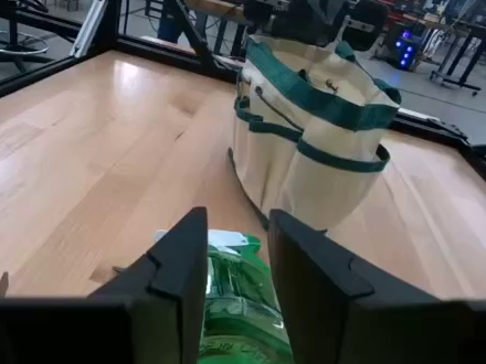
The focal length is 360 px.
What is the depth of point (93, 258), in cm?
26.7
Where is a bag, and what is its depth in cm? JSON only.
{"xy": [314, 109], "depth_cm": 27.2}
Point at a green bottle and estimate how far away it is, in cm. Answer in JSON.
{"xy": [245, 338], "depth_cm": 18.8}
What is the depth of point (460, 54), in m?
5.219
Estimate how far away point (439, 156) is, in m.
0.625
